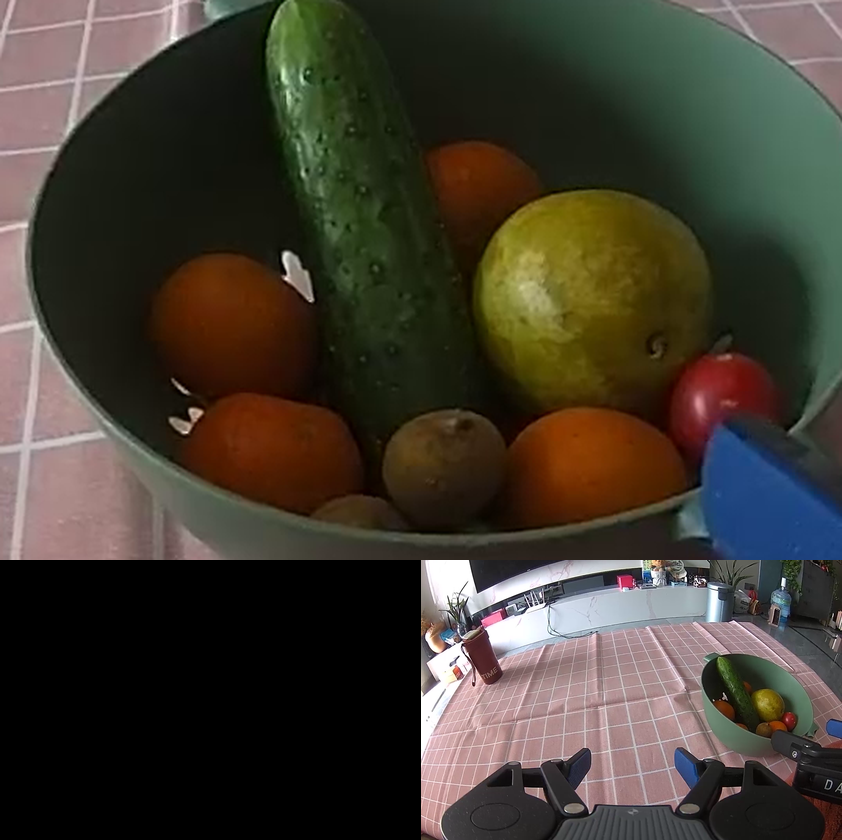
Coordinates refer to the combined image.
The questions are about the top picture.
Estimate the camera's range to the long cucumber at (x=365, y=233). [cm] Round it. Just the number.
29
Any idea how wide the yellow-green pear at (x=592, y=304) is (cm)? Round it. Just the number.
6
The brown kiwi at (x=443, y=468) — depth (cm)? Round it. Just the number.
24
